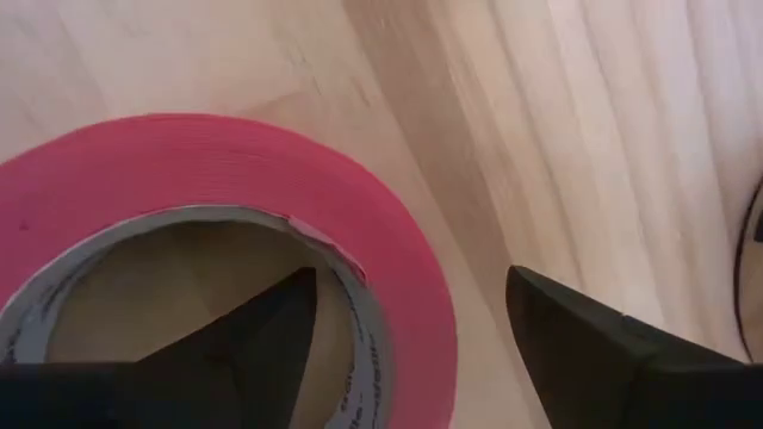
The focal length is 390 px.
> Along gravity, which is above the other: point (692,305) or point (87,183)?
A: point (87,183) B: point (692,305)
A
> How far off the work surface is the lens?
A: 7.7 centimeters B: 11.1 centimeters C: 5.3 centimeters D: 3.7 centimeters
B
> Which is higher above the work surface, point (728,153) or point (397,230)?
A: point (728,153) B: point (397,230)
B
